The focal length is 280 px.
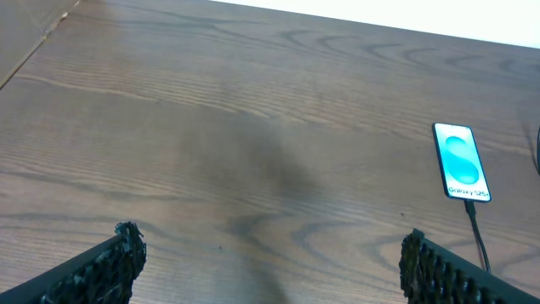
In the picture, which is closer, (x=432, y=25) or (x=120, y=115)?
(x=120, y=115)

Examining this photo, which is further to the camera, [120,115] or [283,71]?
[283,71]

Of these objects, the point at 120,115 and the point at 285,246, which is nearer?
the point at 285,246

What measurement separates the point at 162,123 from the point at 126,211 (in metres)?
0.170

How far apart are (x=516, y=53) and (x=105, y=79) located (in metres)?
0.961

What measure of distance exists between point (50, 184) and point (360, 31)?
71.4 centimetres

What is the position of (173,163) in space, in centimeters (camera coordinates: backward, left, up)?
(-46.8, 16.4, -2.0)

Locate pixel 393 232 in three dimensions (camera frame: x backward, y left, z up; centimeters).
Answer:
(-43.1, -19.4, -12.6)

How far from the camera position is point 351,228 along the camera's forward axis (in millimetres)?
430

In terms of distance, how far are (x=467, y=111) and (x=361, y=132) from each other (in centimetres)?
24.7

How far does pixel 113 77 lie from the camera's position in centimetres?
55.8

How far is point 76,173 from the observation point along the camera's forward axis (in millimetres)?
448

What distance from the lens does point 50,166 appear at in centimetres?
45.1

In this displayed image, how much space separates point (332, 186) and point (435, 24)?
0.536m

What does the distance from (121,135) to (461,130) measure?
2.110 feet

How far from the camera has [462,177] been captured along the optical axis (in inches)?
19.05

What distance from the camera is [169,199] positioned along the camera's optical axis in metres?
0.436

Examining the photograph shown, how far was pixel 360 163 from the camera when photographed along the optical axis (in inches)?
19.30

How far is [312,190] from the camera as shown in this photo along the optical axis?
1.505ft

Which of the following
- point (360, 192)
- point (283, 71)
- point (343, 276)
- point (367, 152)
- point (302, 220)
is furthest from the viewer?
point (283, 71)

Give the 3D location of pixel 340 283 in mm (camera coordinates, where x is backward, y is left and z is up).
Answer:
(-390, -100, -186)

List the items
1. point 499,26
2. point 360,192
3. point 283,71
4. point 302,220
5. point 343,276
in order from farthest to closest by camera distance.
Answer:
1. point 499,26
2. point 283,71
3. point 360,192
4. point 302,220
5. point 343,276

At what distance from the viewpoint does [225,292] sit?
375 millimetres
